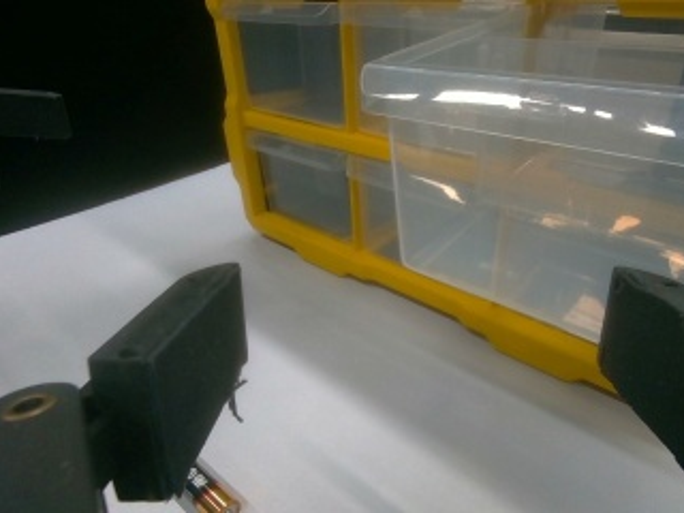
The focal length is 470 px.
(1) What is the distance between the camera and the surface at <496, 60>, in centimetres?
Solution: about 19.2 centimetres
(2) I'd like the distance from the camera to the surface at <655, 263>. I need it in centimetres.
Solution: about 11.5 centimetres
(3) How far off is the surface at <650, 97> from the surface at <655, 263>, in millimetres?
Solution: about 46 millimetres
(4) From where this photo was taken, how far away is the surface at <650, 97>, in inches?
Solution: about 3.6 inches
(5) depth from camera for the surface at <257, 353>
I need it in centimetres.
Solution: about 31.6 centimetres
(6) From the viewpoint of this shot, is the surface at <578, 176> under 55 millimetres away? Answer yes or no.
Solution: no
